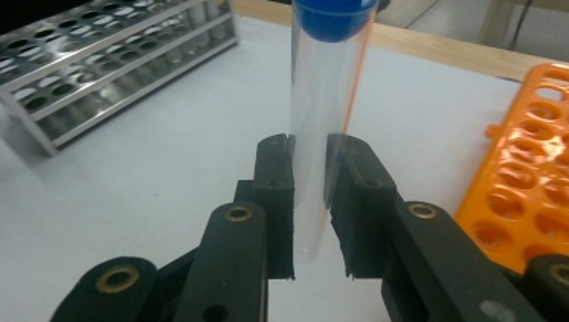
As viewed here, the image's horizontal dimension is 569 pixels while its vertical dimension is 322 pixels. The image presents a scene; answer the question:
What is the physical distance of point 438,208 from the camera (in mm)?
76

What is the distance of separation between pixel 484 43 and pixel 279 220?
1670mm

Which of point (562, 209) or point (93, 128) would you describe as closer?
point (562, 209)

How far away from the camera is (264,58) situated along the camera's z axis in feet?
1.274

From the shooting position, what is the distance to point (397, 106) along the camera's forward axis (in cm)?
30.7

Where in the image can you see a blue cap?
[336, 16]

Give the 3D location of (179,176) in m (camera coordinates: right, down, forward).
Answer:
(-0.085, 0.012, 0.269)

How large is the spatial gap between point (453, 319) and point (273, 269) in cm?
4.2

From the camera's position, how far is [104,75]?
1.003 feet

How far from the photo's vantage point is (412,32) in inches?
17.48

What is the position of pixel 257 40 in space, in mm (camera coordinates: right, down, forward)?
(-35, -153, 422)

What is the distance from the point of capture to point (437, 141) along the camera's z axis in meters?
0.271

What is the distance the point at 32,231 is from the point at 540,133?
13.83 inches

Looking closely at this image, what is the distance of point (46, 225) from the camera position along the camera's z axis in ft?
0.800

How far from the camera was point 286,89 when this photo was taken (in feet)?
1.122

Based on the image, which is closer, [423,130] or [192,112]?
[423,130]

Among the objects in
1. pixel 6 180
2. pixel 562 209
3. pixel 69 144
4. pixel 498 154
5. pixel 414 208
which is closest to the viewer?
pixel 414 208

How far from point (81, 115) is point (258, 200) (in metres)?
0.296
